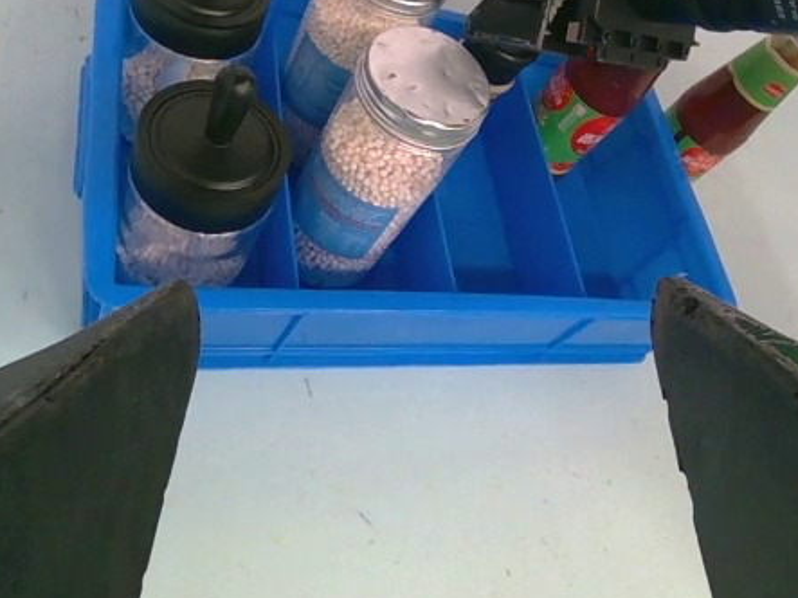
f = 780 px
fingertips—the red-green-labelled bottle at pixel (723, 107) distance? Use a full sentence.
The red-green-labelled bottle at pixel (723, 107) sits 40.5 cm from the gripper's fingertips.
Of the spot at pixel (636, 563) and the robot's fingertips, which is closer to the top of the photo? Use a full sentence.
The robot's fingertips are closer to the top edge than the spot at pixel (636, 563).
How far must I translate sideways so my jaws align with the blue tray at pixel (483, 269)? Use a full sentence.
To line the gripper up with the blue tray at pixel (483, 269), it needs to move 3.4 cm right.
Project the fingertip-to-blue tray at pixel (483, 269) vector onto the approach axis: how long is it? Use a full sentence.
The approach depth from the fingertips to the blue tray at pixel (483, 269) is about 19.6 cm.
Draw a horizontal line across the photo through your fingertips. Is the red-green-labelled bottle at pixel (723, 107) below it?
No.
